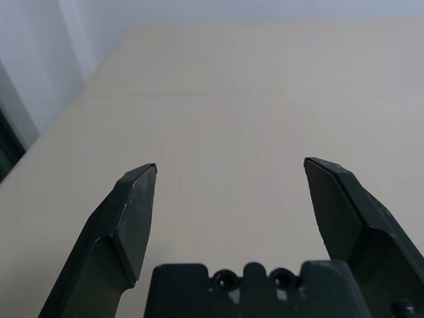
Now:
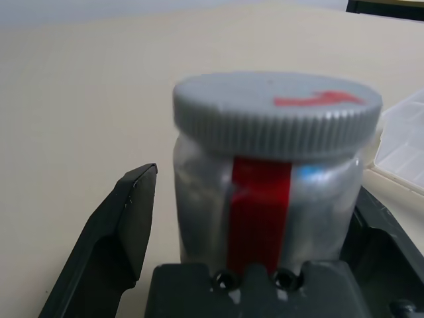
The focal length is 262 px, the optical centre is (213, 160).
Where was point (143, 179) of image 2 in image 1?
on the gripper
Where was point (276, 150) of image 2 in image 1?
moved
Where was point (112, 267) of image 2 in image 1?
on the gripper
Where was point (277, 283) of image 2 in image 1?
on the gripper
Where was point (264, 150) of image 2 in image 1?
moved
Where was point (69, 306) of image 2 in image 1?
on the gripper
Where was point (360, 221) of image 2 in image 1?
on the gripper
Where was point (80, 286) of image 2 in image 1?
on the gripper
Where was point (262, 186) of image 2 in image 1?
moved
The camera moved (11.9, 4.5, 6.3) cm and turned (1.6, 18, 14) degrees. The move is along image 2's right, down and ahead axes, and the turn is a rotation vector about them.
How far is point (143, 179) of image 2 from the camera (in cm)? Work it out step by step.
Same point in image 1: it moves with the camera, so can't triangulate
Depth by eye ~ 10.5 cm
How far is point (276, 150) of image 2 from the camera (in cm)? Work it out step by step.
Same point in image 1: it moved, so can't triangulate
Depth by eye ~ 6.8 cm
